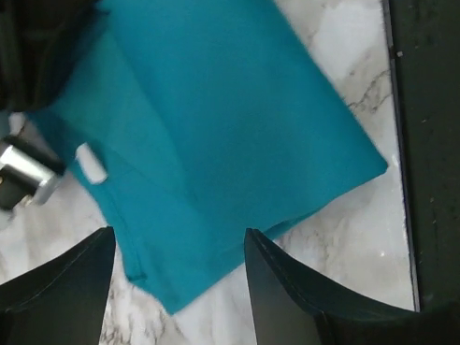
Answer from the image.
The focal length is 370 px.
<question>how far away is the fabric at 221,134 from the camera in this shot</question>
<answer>around 20.5 cm</answer>
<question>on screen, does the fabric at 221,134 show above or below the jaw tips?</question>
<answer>above</answer>
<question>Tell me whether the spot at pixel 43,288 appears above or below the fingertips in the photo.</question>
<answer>below</answer>
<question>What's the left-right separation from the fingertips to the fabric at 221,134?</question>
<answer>right by 2.1 cm</answer>
